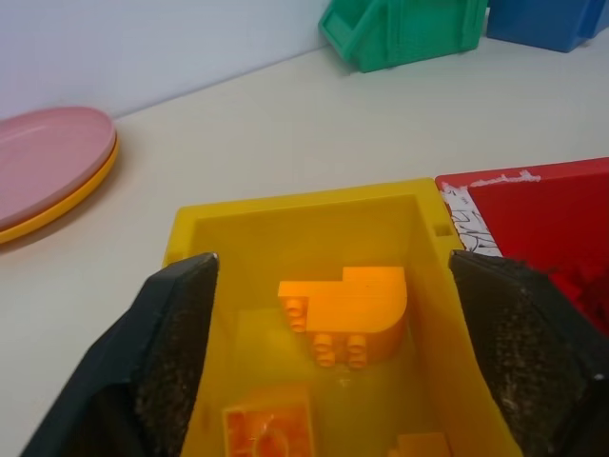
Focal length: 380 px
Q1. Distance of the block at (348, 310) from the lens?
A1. 18.8 centimeters

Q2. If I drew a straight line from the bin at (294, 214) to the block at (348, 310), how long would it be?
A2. 5.5 centimeters

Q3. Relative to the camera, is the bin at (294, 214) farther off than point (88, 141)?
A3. No

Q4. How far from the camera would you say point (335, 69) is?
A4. 51.3 centimeters

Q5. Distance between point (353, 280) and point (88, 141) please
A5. 37.7 centimeters

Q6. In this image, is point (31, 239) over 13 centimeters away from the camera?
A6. Yes

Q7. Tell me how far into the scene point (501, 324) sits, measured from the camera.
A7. 7.7 centimeters

